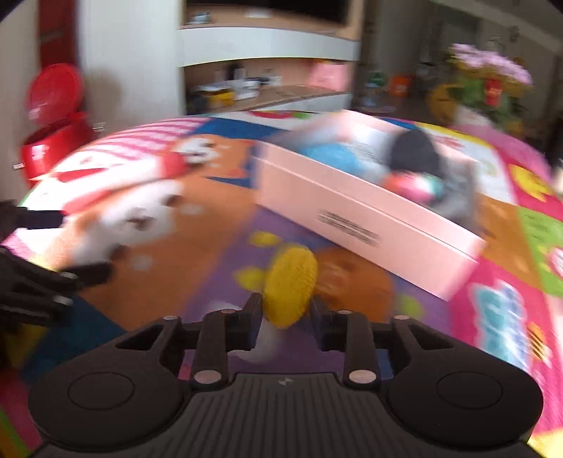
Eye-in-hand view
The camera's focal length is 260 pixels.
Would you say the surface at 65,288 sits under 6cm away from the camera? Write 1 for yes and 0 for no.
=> 0
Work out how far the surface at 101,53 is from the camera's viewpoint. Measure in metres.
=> 0.627m from the camera.
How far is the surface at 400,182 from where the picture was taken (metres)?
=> Maybe 0.213m.
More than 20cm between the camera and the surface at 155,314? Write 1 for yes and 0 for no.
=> 0
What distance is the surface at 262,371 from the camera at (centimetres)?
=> Looks like 14.2cm.
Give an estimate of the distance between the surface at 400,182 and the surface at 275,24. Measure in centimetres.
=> About 174.6cm apart.
